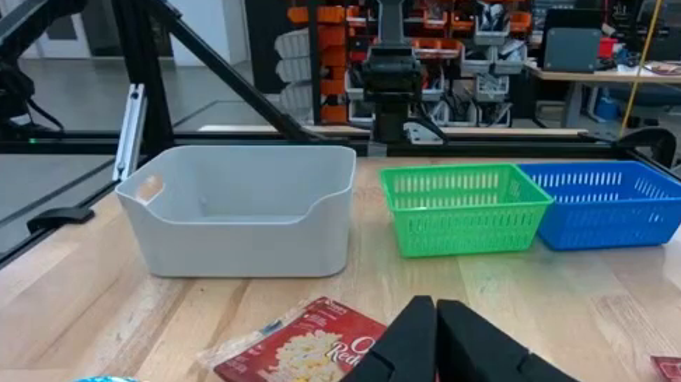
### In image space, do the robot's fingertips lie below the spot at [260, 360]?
no

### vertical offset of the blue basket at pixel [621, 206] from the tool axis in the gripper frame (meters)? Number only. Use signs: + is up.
-0.066

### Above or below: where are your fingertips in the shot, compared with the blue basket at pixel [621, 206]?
below

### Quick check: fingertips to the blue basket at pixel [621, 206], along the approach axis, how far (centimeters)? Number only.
31.1

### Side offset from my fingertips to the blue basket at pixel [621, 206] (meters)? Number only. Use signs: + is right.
0.208

